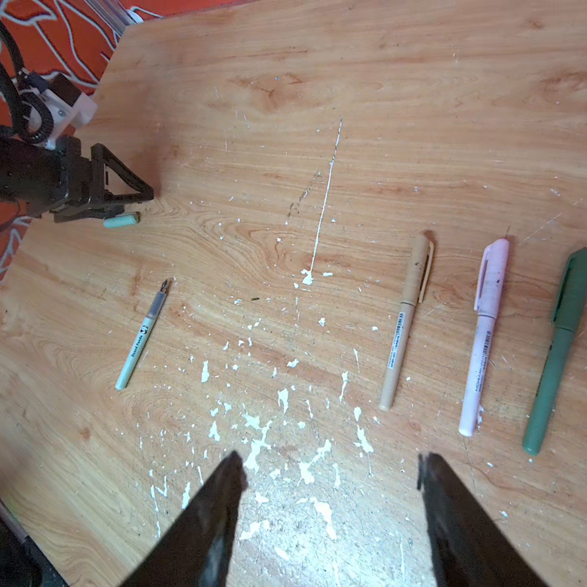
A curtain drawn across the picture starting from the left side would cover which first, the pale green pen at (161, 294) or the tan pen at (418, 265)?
The pale green pen
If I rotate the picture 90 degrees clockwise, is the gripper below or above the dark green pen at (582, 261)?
Above
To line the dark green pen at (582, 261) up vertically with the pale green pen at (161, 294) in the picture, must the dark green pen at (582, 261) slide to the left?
Yes
